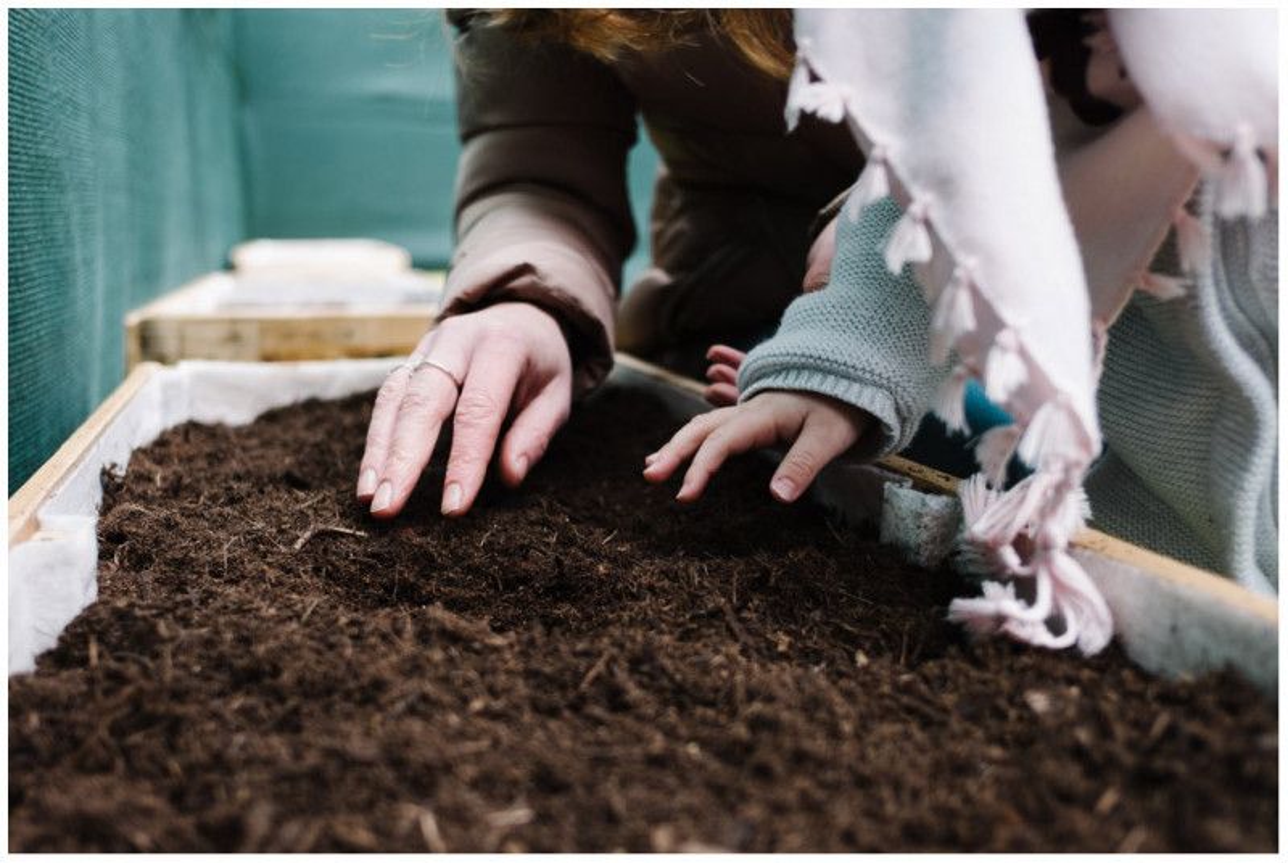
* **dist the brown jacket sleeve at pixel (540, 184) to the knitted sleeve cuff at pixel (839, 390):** 44.9 cm.
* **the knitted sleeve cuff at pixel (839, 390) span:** 8.7 cm.
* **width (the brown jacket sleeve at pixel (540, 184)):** 12.6 cm.
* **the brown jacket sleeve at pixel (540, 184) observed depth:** 104.2 cm.
